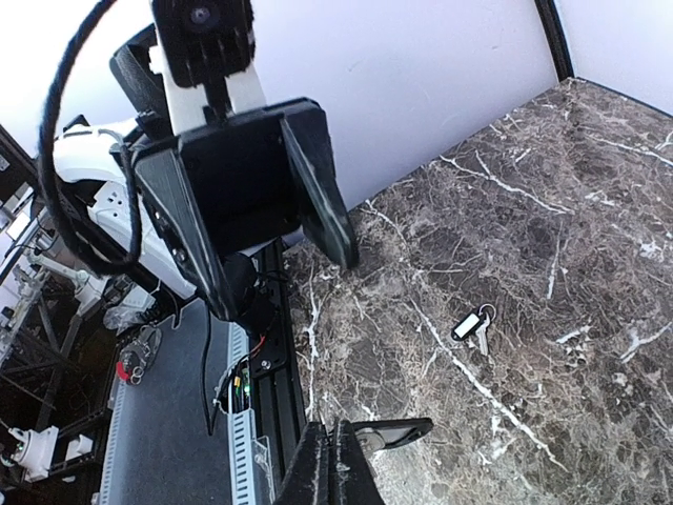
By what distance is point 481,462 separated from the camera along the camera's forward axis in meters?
0.276

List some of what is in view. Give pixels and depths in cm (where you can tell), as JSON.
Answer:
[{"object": "thin silvery wire keyring", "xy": [488, 310]}, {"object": "pale metal blade", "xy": [483, 341], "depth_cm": 35.7}]

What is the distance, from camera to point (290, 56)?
1.760 ft

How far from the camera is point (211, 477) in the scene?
1.366 ft

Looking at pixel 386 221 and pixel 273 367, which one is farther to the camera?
pixel 386 221

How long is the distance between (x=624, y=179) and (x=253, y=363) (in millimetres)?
596

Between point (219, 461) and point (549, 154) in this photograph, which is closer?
point (219, 461)

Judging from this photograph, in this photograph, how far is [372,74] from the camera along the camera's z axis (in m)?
0.576

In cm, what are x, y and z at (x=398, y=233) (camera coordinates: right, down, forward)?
(11.1, -3.2, 55.2)

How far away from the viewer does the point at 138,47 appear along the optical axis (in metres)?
0.179

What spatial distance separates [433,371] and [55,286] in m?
4.047

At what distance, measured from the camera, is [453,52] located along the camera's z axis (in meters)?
0.568

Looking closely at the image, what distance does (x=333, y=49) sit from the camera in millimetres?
542

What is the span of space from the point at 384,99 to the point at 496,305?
41.8 centimetres

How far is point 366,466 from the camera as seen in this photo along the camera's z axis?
68 millimetres

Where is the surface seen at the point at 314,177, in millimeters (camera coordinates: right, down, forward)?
(-5, -30, 139)

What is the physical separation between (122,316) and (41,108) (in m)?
0.559
